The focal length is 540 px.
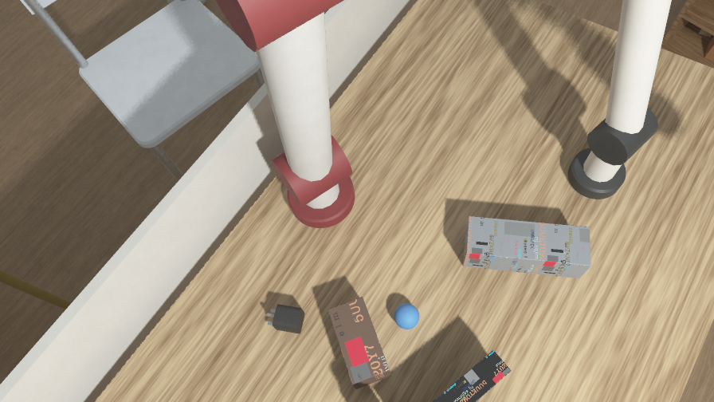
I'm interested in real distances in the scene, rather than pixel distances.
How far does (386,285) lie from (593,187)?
41.9 centimetres

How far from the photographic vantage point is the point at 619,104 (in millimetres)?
811

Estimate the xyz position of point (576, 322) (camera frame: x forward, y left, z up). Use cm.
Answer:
(91.5, -37.5, -20.8)

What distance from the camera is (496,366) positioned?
2.663 feet

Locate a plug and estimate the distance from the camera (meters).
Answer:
[287,318], 0.919 meters

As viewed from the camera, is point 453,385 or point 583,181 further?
point 583,181

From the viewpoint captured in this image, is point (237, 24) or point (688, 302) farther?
point (688, 302)

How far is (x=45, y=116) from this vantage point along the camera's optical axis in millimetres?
2180

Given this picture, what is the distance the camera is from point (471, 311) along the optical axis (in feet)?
3.08

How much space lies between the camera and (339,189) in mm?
1021

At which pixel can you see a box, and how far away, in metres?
(358, 343), 0.868 metres

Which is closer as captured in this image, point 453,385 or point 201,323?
point 453,385

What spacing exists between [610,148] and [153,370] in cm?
86.7

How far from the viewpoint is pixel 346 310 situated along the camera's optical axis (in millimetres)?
894

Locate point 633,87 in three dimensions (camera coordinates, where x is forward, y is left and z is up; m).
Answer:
(0.775, -0.400, 0.164)

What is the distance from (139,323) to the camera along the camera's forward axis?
99.3 cm

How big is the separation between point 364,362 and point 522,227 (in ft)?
1.16

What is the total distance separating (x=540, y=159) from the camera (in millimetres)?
1056

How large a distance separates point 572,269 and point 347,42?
0.64 m

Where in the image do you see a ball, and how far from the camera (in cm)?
(406, 316), 90.3 cm
